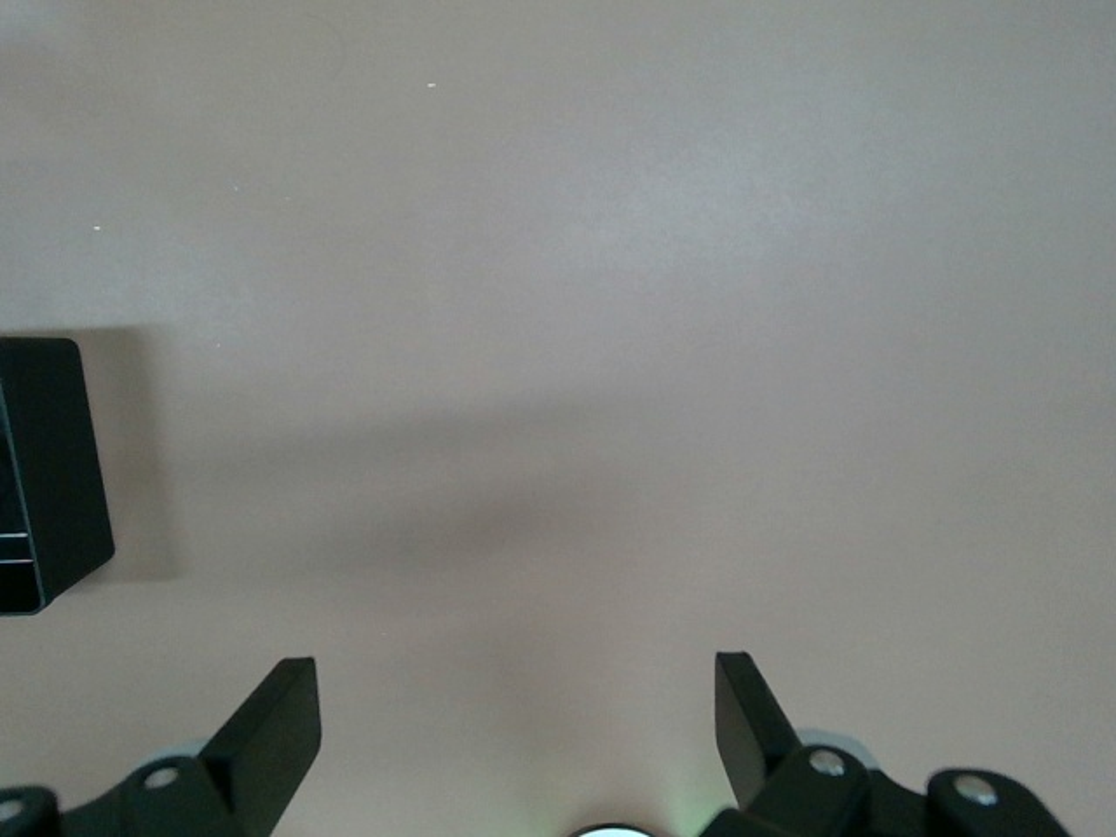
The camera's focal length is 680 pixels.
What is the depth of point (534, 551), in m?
0.648
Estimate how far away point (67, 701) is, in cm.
70.7
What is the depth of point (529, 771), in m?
0.698
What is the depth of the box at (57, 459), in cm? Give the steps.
Actual span ≈ 23.0 cm
Opposite edges: (57, 337), (57, 597)
Span in pixels = 597 - 337 = 260 px
Distance from the camera = focal length · actual span / span in pixels = 680 · 23.0 / 260 = 60.2 cm
